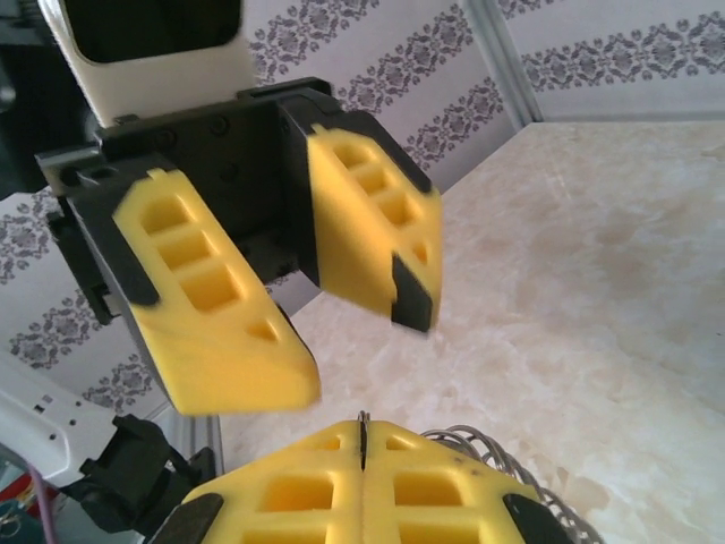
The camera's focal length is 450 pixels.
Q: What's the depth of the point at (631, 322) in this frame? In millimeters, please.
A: Around 374 mm
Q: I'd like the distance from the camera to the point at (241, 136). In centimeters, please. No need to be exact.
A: Around 14 cm
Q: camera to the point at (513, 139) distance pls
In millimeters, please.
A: Around 779 mm
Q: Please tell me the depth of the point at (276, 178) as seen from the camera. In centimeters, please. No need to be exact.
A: Around 16 cm
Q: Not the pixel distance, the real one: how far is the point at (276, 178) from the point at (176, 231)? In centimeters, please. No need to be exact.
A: Around 6 cm
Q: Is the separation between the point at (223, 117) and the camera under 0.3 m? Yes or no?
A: Yes
